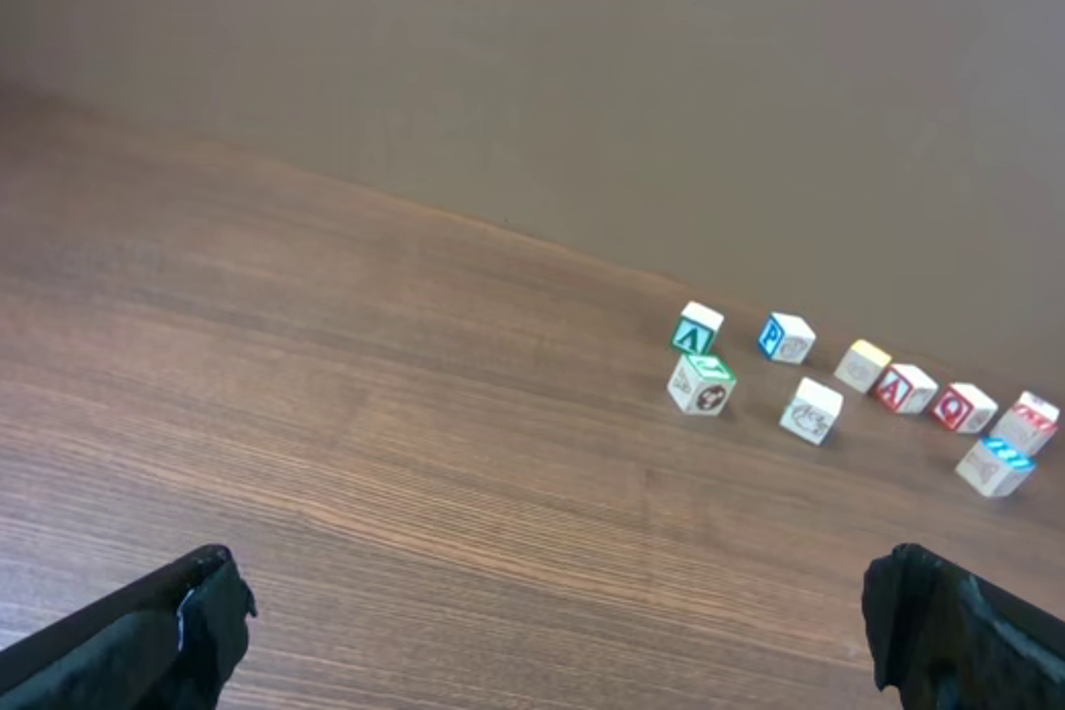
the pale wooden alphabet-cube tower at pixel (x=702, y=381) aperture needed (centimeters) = 3.9
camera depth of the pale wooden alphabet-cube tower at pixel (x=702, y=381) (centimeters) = 43.5
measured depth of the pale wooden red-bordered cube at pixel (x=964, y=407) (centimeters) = 53.3
